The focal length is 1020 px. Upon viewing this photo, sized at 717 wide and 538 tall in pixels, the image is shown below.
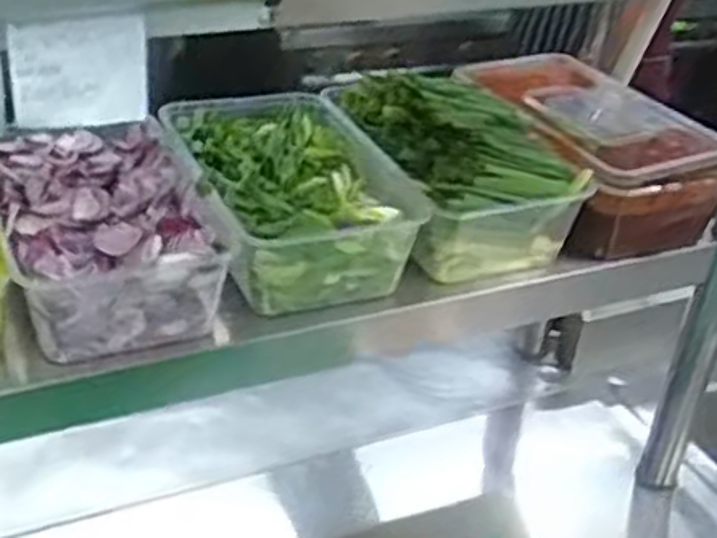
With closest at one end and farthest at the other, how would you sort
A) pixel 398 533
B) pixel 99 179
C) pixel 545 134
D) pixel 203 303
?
pixel 203 303 < pixel 99 179 < pixel 545 134 < pixel 398 533

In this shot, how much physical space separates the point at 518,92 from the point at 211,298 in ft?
1.487

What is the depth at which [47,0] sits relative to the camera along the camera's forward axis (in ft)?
1.836

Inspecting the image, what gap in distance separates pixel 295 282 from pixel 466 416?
1.593ft

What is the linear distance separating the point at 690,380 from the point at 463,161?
0.394 meters

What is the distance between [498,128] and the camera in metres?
0.925

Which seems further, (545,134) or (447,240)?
(545,134)

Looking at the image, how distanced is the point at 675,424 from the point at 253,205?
564 millimetres

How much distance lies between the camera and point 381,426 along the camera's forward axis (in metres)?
1.201

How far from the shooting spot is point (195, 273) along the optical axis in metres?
0.720

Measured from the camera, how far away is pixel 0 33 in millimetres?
566

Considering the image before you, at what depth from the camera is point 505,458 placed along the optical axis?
47.39 inches

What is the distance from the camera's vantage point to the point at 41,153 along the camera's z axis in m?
0.813

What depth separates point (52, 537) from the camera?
3.454ft

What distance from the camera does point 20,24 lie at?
566mm

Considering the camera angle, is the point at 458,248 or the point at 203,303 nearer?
the point at 203,303

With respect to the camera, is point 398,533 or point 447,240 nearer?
point 447,240

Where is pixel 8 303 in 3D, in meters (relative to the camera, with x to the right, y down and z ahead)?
(-0.237, 0.023, 0.691)

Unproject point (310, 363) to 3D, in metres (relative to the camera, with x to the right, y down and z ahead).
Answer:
(-0.039, 0.076, 0.827)

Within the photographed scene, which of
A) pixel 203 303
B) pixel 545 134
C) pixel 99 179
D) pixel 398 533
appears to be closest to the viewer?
pixel 203 303

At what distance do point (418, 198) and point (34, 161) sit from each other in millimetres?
311

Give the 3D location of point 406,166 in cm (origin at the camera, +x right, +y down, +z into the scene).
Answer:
(4.3, -9.0, 90.4)

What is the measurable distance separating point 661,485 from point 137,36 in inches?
31.64
